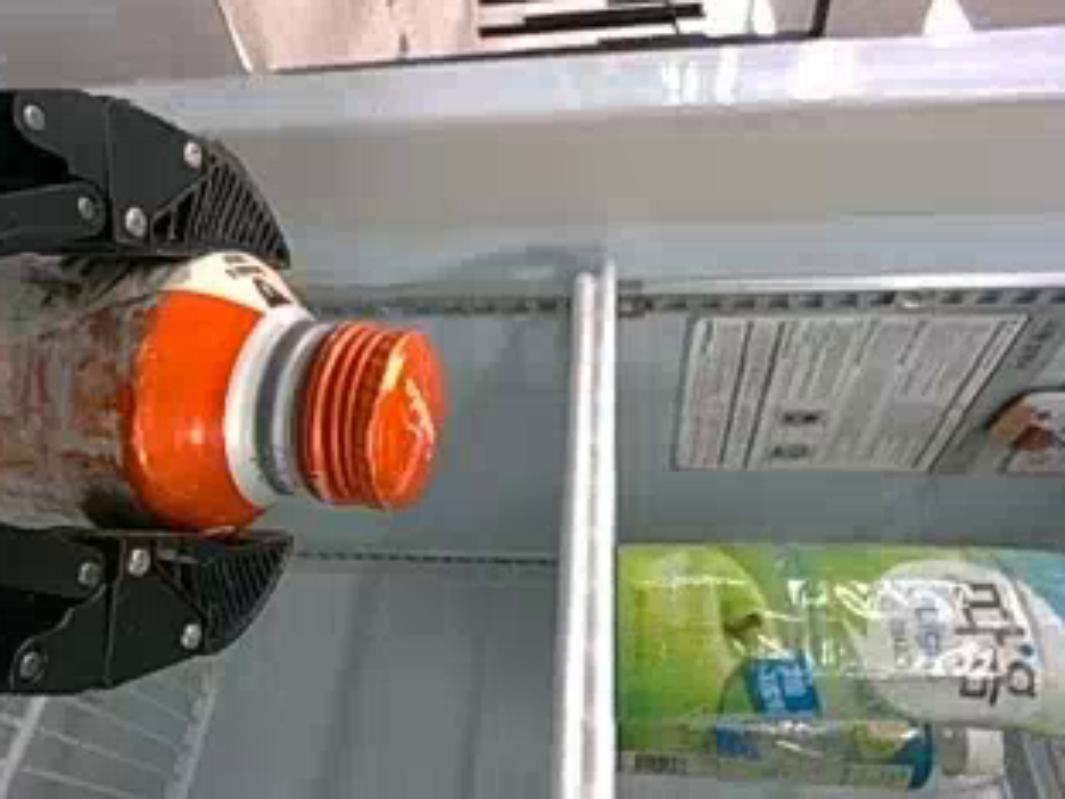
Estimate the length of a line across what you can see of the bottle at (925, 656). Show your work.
Actual span ≈ 5.0 cm
Endpoints: (924, 722), (928, 548)
Span in the image = sqrt((928 - 924)^2 + (722 - 548)^2) = 174 px
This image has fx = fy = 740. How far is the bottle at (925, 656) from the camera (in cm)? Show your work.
Distance from the camera = focal length * actual span / span in the image = 740 * 5.0 / 174 = 21.3 cm
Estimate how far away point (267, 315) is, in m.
0.157
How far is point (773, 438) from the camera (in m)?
0.403
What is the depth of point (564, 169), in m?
0.272
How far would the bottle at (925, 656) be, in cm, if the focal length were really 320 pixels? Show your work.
Distance from the camera = focal length * actual span / span in the image = 320 * 5.0 / 174 = 9.2 cm
